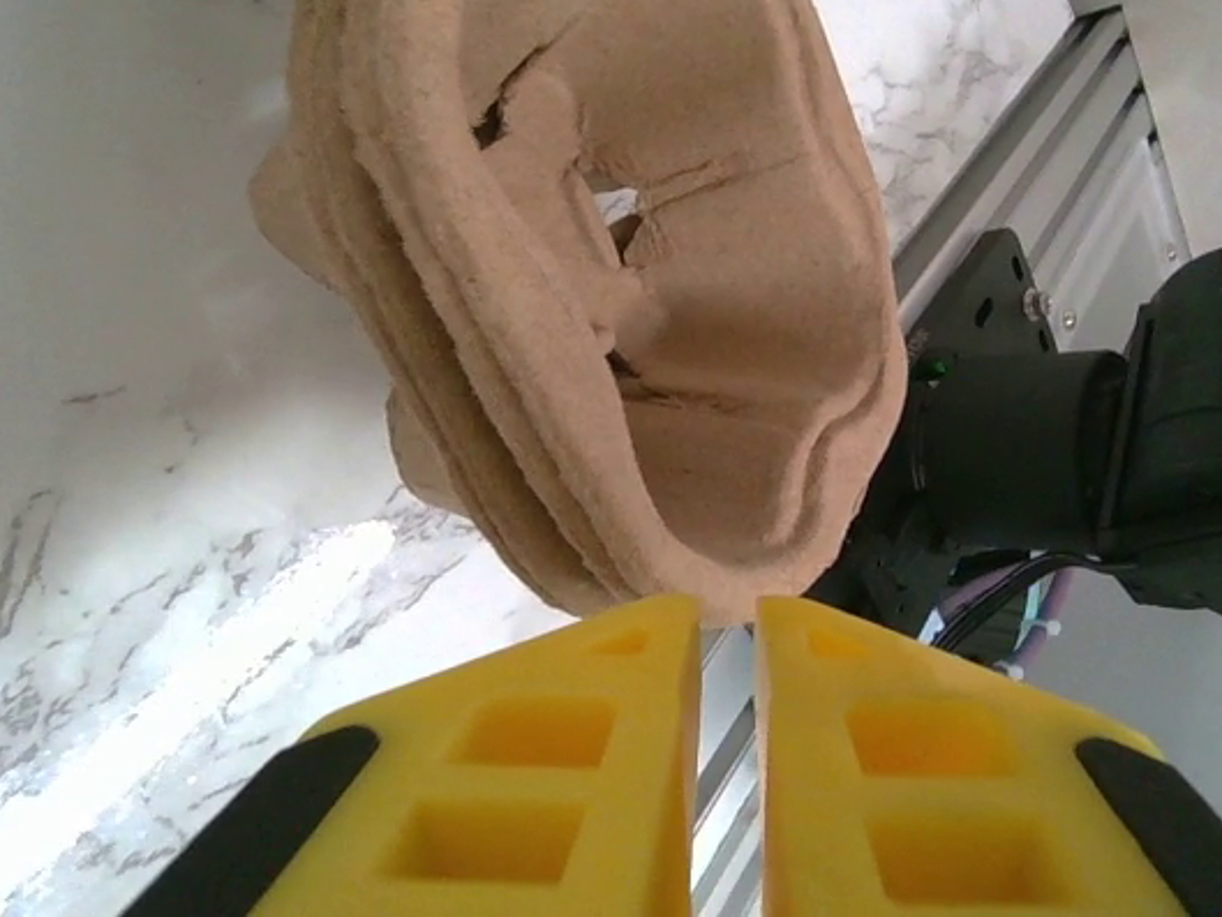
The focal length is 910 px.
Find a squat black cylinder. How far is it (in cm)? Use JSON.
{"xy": [1015, 430], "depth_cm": 26.2}
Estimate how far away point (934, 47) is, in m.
0.34
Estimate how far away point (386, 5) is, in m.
0.09
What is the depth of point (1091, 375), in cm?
25.9
